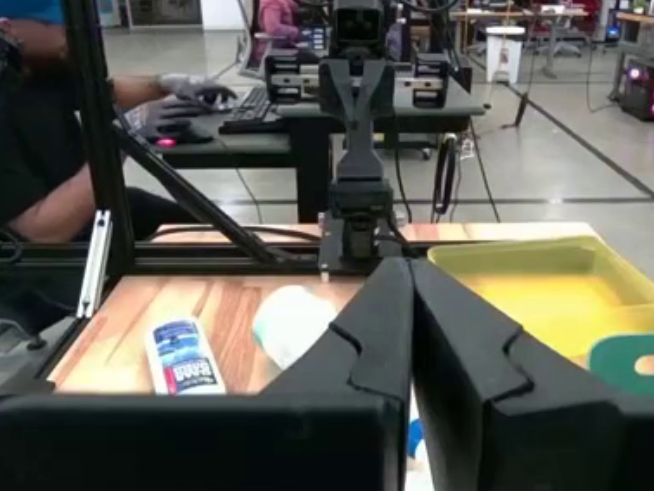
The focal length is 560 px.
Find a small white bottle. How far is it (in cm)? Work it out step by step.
Position in the image: (185, 372)
Edge pixels: (151, 366), (212, 353)
Apparent size = sqrt((212 - 151)**2 + (366 - 353)**2) = 62 px
Real size ~ 6.6 cm
Depth = focal length * real size / apparent size = 560 * 6.6 / 62 = 59.6 cm
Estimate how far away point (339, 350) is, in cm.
6.9
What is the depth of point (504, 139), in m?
4.611
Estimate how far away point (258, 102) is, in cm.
150.8
